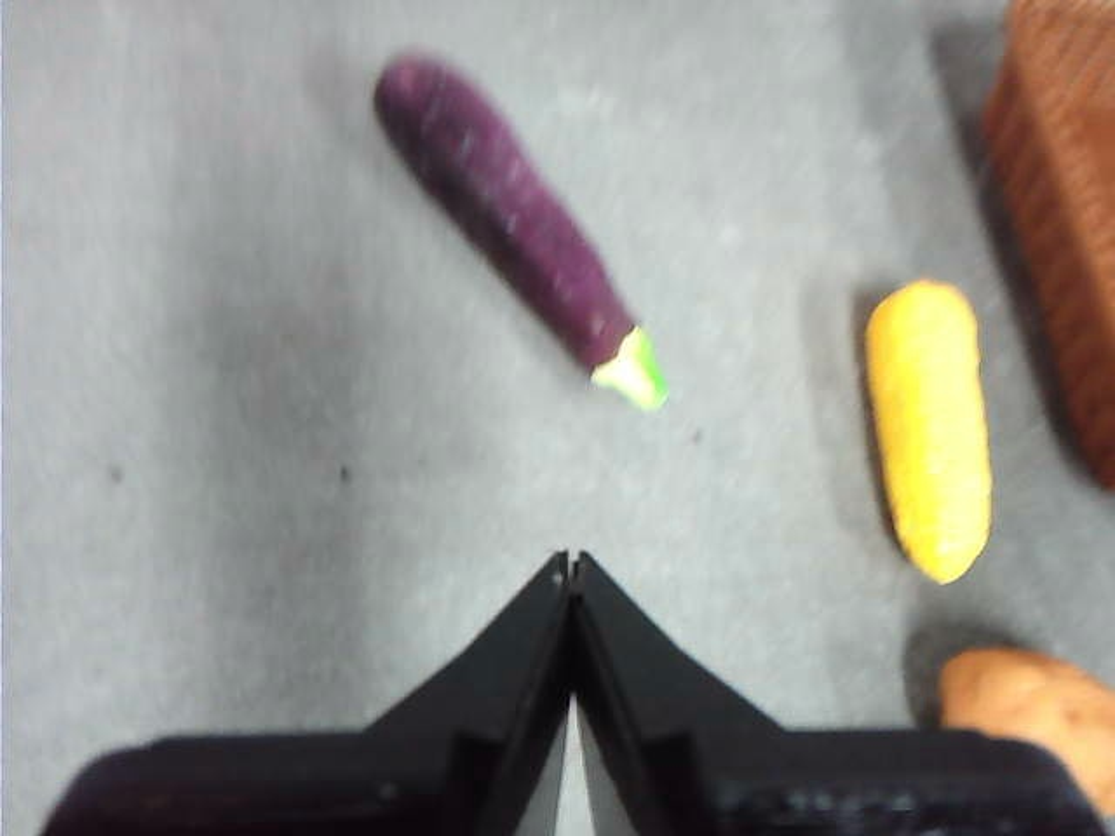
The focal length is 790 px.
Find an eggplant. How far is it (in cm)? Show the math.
Pixel: (455, 140)
Opposite edges: (395, 59), (652, 408)
Size in the image = sqrt((652 - 395)^2 + (408 - 59)^2) = 433 px
True size: about 17.0 cm
Distance = focal length * true size / size in the image = 790 * 17.0 / 433 = 31.0 cm
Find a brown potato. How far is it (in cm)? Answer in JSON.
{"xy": [1000, 692], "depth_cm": 29.9}
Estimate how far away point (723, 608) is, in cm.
31.8
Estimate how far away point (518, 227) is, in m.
0.31
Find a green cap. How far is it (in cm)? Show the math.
Pixel: (633, 373)
Opposite edges: (616, 355), (664, 400)
Size in the image = sqrt((664 - 616)^2 + (400 - 355)^2) = 66 px
True size: about 2.7 cm
Distance = focal length * true size / size in the image = 790 * 2.7 / 66 = 32.3 cm
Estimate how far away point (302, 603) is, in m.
0.27
